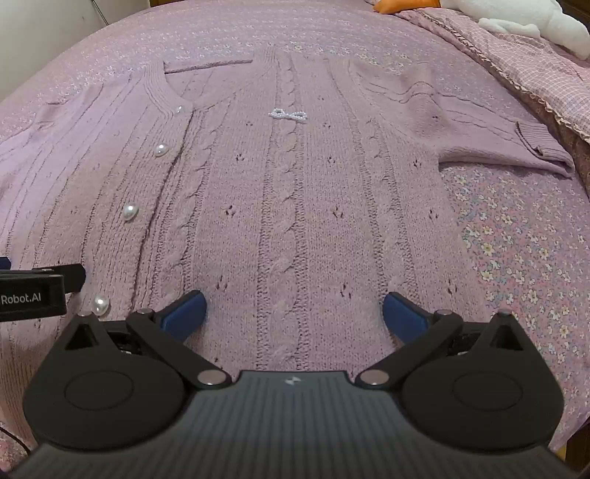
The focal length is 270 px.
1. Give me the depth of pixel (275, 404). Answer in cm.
Estimated at 4.9 centimetres.
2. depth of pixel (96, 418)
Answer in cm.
Roughly 3.5 centimetres from the viewpoint.
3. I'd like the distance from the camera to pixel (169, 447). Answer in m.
It's about 0.034 metres away.
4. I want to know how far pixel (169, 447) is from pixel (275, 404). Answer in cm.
Estimated: 2.4 centimetres.
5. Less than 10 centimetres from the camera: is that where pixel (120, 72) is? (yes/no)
no
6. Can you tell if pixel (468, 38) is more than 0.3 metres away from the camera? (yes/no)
yes
